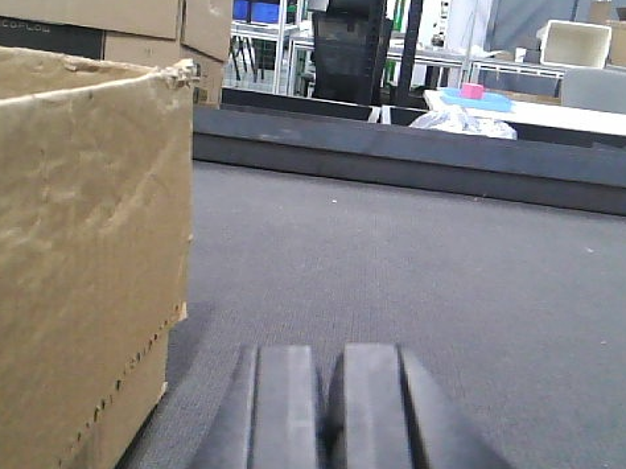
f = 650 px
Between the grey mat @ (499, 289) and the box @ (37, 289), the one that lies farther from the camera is the grey mat.
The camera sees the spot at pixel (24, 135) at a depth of 18.8 centimeters.
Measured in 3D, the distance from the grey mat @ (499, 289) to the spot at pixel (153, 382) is 36.5 centimeters.
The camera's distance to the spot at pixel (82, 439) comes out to 27.1 centimeters.
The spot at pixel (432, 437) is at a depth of 8.5 centimeters.
